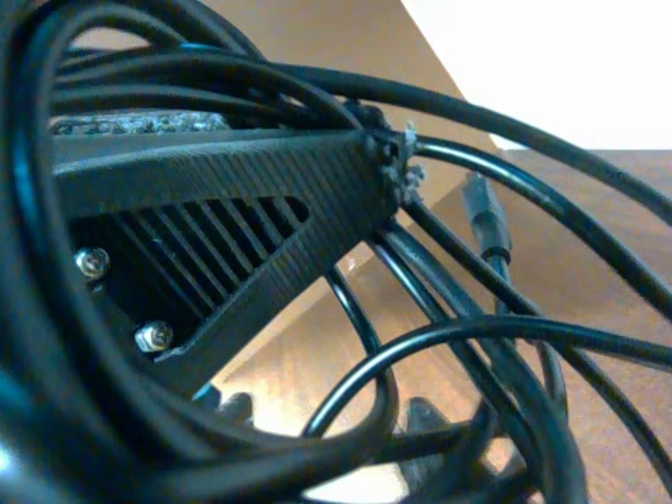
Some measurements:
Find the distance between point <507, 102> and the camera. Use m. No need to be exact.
approx. 0.85 m

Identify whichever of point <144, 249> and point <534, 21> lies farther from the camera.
point <534, 21>

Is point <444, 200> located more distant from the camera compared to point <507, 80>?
yes

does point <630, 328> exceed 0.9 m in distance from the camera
no

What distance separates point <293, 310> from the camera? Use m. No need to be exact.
approx. 1.00 m

